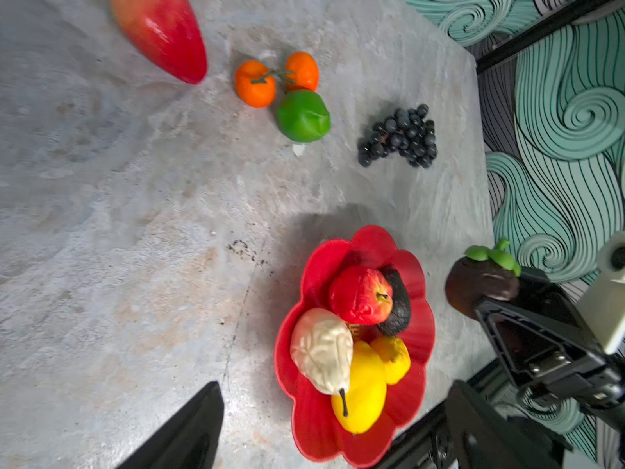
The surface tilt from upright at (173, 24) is 62 deg.
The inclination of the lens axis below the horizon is 57 deg.
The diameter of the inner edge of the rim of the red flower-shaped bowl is 0.233 m.
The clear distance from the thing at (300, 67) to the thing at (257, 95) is 0.018 m.
